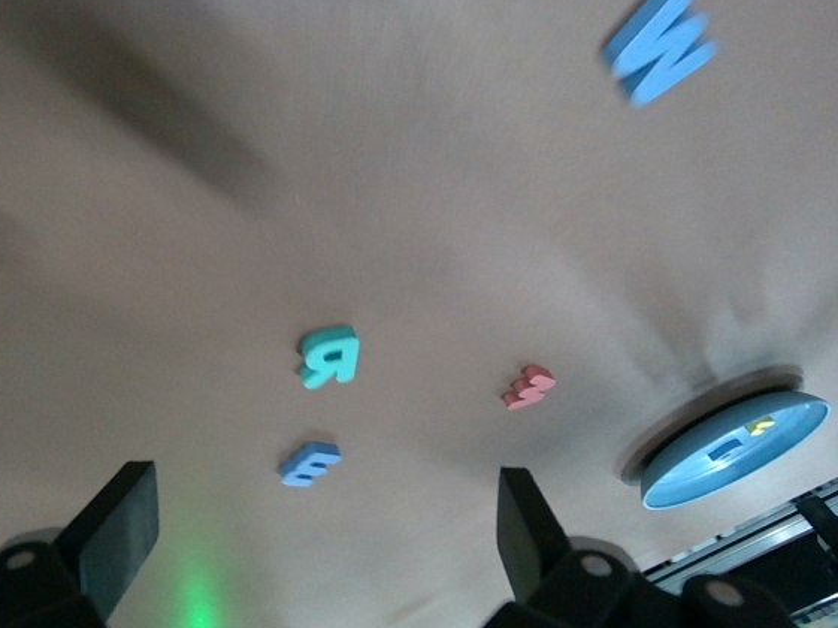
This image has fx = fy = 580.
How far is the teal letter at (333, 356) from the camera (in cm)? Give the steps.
Real span ≈ 2.5 cm
Edges: (306, 362), (357, 351)
Apparent span = √((357 - 306)² + (362 - 351)²) = 52 px
Distance = focal length · real span / apparent span = 580 · 2.5 / 52 = 27.9 cm
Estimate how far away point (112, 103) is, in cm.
16.6
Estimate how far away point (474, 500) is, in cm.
50.0
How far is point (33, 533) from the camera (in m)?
0.314
